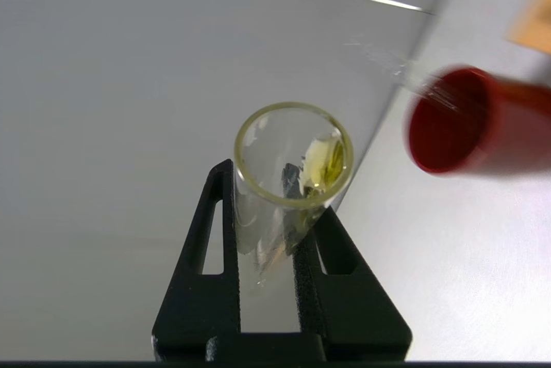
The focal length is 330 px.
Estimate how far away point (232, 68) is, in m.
0.40
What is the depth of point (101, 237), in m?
0.55
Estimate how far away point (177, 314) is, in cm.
7.2
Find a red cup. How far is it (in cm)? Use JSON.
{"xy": [498, 136], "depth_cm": 21.8}
